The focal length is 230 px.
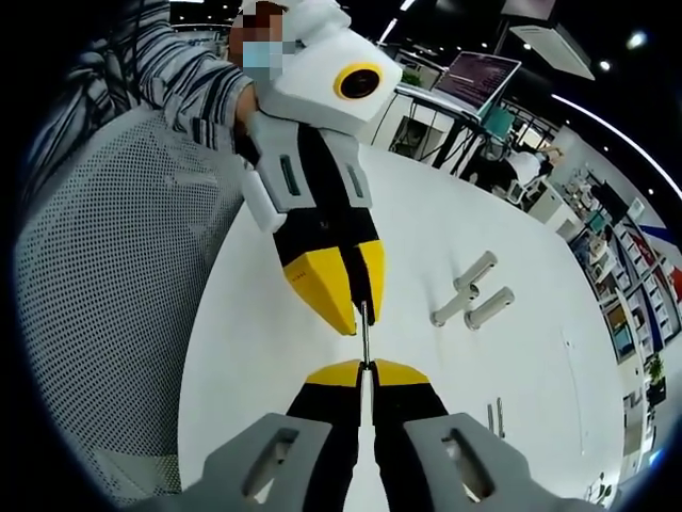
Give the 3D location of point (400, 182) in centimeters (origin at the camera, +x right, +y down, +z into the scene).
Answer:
(8.6, -14.6, 40.0)

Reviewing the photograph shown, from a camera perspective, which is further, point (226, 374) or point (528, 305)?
point (528, 305)

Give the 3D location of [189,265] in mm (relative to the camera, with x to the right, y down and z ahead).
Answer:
(-171, 5, 188)

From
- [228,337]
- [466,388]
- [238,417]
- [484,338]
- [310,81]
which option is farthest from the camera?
[484,338]

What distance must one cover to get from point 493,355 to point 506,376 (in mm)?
35

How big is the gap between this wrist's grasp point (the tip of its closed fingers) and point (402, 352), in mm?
83

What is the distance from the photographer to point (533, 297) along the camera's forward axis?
0.321m

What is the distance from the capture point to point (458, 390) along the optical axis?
0.180 meters

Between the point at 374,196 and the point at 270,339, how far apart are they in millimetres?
260

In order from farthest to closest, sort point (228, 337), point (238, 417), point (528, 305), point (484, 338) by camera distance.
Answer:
point (528, 305)
point (484, 338)
point (228, 337)
point (238, 417)

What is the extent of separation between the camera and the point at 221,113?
0.396ft

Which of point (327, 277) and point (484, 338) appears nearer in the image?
point (327, 277)

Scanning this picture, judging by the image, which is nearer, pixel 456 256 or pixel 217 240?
pixel 217 240

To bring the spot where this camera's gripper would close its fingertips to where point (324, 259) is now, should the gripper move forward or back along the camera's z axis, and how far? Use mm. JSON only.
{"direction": "back", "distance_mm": 21}

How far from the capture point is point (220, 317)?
0.163 meters

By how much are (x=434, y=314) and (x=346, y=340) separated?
0.345ft

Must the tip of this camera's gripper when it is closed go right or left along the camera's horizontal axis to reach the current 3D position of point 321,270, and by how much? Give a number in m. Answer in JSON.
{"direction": "left", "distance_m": 0.019}

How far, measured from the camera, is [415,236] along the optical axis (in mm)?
308

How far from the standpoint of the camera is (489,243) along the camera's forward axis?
1.229 feet

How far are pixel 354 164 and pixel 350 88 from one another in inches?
2.23

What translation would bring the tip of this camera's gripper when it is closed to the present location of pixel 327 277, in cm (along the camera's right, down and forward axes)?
(-1.6, -5.4, -2.2)

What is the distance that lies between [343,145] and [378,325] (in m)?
0.157

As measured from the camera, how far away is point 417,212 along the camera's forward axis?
350 millimetres

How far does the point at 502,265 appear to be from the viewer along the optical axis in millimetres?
344

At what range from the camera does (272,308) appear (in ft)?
0.605

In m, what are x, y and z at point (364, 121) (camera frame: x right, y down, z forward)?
(0.007, -0.093, 0.131)

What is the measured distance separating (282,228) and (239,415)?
13.9 cm
